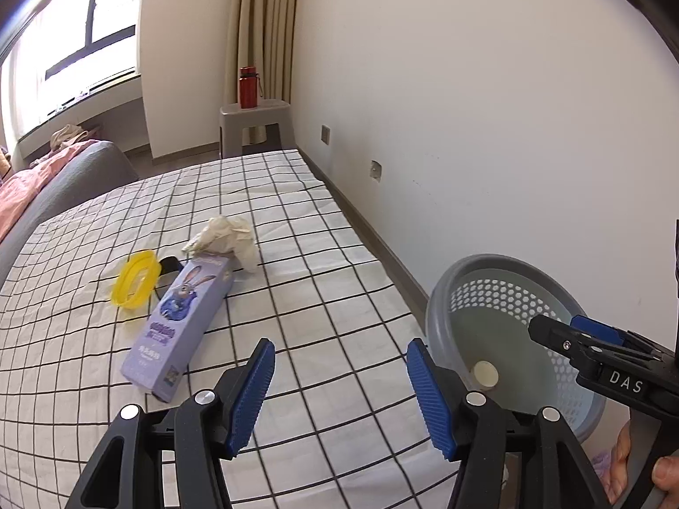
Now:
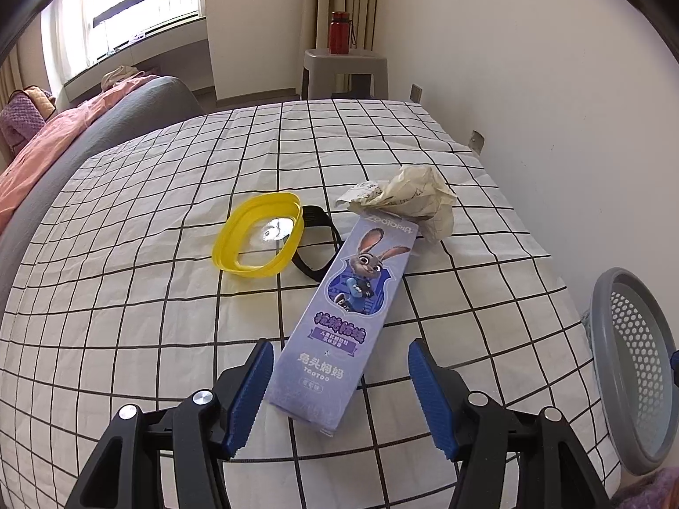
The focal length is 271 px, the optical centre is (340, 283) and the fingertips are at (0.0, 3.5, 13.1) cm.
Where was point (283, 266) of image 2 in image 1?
[145, 299]
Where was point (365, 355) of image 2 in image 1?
[172, 345]
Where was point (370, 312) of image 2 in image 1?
[179, 319]
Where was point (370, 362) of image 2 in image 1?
[192, 355]
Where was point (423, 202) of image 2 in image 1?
[223, 241]
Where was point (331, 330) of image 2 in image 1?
[157, 331]
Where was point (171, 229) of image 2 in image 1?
[92, 282]
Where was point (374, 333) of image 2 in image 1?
[179, 331]
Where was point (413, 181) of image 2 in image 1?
[213, 228]
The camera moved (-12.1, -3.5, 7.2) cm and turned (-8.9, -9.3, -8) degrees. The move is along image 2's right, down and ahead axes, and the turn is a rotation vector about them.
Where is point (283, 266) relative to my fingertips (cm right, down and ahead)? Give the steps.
Same point in image 1: (145, 299)
Lens distortion: too large to triangulate
Depth ≈ 17.9 cm
Right of the camera ≈ -3.9 cm
Down from the camera ≈ -1.2 cm
Offset = (right, down, depth) - fingertips = (-3.9, -1.2, 17.9) - (0.0, 3.5, 13.1) = (-3.9, -4.7, 4.8) cm
Between the fingers? no
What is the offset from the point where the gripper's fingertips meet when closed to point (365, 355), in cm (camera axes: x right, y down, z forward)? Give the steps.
Same point in image 1: (172, 345)
Lens distortion: too large to triangulate
Depth ≈ 13.7 cm
Right of the camera ≈ 1.3 cm
Down from the camera ≈ 3.8 cm
Offset = (right, down, depth) - fingertips = (1.3, 3.8, 13.7) - (0.0, 3.5, 13.1) = (1.3, 0.3, 0.6) cm
Between the fingers? maybe
